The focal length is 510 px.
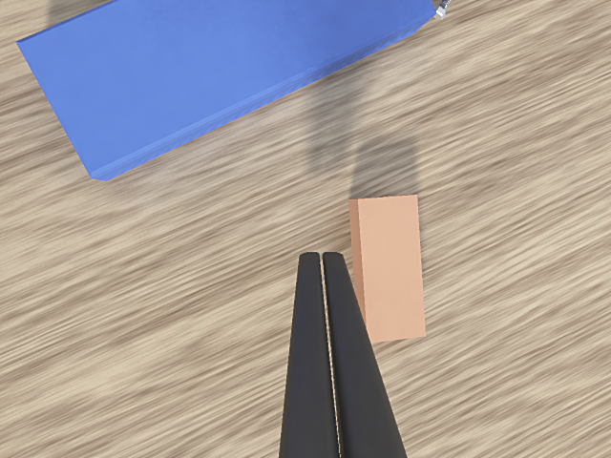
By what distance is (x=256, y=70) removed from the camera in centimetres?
16.3

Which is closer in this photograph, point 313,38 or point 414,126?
point 313,38

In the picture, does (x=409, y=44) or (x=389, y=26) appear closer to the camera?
(x=389, y=26)

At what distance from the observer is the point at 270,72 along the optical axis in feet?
0.538

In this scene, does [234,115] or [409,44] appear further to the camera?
[409,44]

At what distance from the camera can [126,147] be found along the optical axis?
0.158 meters

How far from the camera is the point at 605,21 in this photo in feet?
0.693

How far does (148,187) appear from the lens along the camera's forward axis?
18.4cm

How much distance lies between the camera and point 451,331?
0.678 feet

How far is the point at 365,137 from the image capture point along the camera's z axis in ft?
0.644

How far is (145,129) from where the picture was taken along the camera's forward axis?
15.8 cm

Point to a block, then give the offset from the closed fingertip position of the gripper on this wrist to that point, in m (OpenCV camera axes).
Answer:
[388, 266], offset (0.025, 0.004, 0.010)

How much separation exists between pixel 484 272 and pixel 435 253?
23 millimetres

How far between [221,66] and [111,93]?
0.035m

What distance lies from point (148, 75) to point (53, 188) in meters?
0.055

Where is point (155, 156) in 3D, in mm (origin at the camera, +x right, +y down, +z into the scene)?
(-53, -25, 180)

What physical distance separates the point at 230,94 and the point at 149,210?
0.053 meters

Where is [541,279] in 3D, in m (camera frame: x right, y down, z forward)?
(0.098, 0.021, 0.212)
